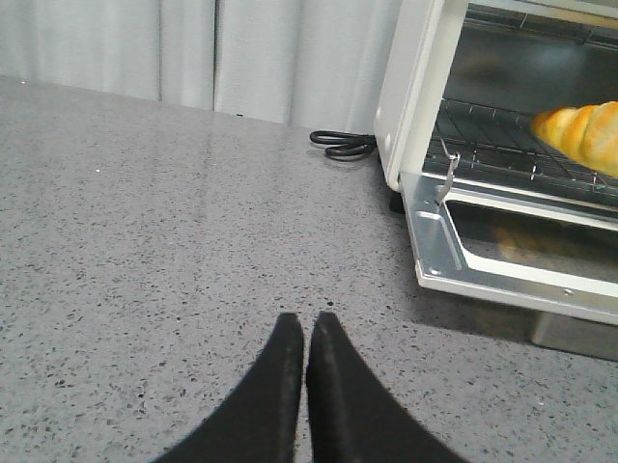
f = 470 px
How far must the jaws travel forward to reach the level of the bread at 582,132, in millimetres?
Looks like 266 mm.
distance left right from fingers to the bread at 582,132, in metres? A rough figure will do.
For the bread at 582,132: 0.21 m right.
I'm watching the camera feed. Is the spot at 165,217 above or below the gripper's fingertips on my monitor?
In the image, the spot at 165,217 is above the gripper's fingertips.
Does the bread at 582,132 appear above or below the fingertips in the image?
The bread at 582,132 appears above the fingertips in the image.
